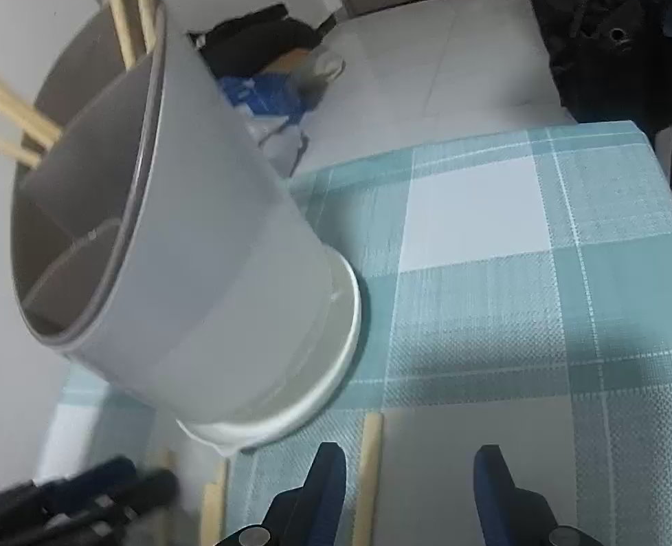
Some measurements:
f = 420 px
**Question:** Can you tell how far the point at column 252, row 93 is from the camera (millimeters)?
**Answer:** 1233 millimeters

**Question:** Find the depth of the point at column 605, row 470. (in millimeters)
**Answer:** 108 millimeters

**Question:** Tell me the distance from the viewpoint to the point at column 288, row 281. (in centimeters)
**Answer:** 15.4 centimeters

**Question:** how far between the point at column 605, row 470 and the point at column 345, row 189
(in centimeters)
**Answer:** 22.2 centimeters

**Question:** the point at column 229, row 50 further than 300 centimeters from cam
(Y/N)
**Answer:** N

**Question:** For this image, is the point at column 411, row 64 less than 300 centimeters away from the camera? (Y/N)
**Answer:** Y

